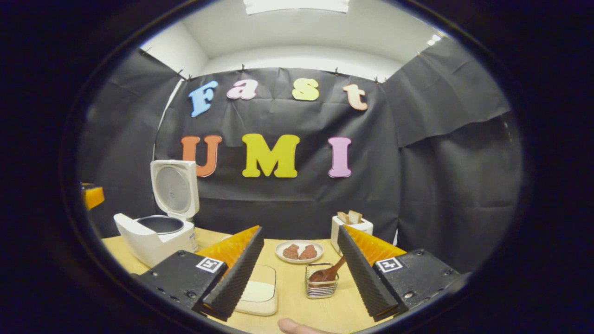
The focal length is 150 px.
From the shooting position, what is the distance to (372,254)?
0.268 feet

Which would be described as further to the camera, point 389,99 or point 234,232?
point 389,99

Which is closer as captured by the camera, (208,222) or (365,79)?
(208,222)

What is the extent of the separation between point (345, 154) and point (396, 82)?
35.71 inches

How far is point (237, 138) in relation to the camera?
88.5 centimetres

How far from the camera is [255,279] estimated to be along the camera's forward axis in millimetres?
336

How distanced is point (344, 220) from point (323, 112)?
807 mm

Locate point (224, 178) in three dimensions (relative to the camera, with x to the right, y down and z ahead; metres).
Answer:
(-0.474, 0.062, 0.862)

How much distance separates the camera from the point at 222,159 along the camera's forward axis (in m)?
0.860

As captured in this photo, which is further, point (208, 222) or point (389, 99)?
point (389, 99)

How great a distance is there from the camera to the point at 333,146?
0.952 m

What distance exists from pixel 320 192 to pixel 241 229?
0.595 meters

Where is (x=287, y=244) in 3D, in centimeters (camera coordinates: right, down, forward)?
(-5.2, 39.2, 61.4)

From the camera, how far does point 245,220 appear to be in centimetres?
87.0

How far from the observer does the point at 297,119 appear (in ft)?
3.090

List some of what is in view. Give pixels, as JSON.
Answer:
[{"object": "wooden table", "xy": [297, 311]}, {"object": "cooker", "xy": [155, 236]}, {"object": "wire chopstick holder", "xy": [322, 280]}]

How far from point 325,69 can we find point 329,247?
160.3cm

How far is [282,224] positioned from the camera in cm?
88.6
